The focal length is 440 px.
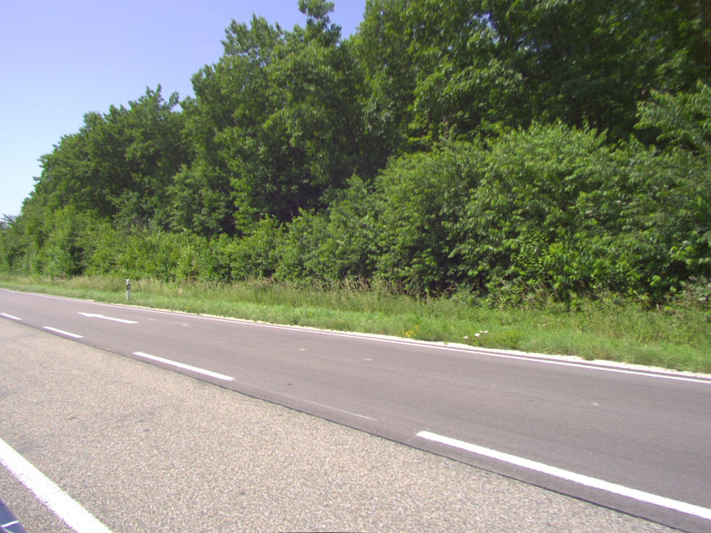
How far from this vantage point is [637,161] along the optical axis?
429 inches

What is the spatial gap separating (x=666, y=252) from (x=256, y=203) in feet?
124

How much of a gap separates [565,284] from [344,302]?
626cm

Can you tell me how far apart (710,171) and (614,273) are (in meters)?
2.82

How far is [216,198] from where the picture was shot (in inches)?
1530

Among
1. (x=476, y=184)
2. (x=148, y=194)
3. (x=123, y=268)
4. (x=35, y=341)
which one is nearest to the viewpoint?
(x=35, y=341)

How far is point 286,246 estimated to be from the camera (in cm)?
1940

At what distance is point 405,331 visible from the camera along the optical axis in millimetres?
9827

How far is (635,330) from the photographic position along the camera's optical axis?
9063mm

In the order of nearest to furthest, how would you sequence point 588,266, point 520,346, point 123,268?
1. point 520,346
2. point 588,266
3. point 123,268

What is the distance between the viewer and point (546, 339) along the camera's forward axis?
27.8 feet

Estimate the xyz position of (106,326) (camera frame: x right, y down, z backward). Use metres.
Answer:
(-7.03, 1.66, -12.07)

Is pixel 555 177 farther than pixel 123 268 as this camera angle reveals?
No

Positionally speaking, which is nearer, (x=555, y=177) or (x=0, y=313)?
(x=555, y=177)

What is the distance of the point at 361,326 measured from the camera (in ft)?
35.0

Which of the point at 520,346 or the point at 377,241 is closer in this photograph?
the point at 520,346

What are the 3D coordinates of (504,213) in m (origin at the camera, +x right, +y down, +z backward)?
(4.02, -1.41, -12.34)

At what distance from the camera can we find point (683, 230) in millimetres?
10047

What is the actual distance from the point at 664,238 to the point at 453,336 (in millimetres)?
4887

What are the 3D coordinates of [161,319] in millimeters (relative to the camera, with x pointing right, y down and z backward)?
(-6161, 1628, -13657)

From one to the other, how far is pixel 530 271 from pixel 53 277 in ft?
138

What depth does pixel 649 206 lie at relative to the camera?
35.0 ft

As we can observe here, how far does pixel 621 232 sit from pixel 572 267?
4.49 ft
